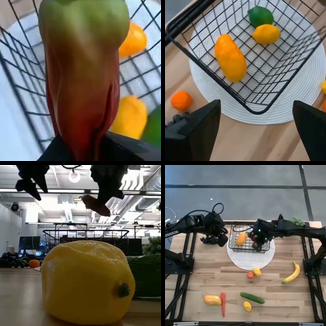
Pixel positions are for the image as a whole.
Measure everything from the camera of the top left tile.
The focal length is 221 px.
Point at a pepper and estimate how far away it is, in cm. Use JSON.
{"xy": [85, 69], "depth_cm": 8.2}
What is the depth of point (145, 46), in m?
0.303
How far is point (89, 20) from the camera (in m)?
0.077
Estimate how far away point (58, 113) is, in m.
0.092
